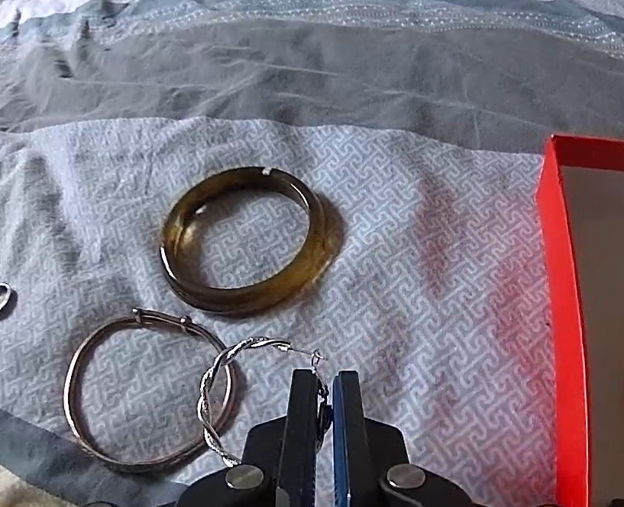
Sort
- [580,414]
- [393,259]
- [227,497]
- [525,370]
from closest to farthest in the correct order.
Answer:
[227,497], [580,414], [525,370], [393,259]

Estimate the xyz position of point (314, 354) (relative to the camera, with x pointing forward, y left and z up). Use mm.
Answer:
(170, -1, -37)

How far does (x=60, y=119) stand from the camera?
29.8 cm

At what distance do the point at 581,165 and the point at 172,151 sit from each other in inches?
7.98

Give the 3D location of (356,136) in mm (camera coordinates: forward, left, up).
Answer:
(229, -22, 58)

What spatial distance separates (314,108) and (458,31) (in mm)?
148

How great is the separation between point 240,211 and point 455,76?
0.160 meters

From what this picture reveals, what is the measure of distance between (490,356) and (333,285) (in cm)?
6.7

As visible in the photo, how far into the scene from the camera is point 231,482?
7.6 cm

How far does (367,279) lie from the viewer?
0.184 m

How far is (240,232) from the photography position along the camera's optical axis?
0.687 ft

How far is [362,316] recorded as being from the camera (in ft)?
0.576

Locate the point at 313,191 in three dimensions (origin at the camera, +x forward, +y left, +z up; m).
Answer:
(0.218, -0.001, 0.029)

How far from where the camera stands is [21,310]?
7.65 inches

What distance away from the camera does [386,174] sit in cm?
21.4

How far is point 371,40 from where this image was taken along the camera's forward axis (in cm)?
31.1

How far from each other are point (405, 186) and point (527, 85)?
0.419 ft

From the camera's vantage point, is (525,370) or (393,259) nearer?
(525,370)

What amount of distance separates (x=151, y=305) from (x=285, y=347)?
0.206 ft

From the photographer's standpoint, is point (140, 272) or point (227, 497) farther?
point (140, 272)

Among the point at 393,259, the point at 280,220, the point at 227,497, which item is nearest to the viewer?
the point at 227,497

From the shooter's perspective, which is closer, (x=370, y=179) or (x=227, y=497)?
(x=227, y=497)

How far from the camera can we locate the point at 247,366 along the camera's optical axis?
171 millimetres
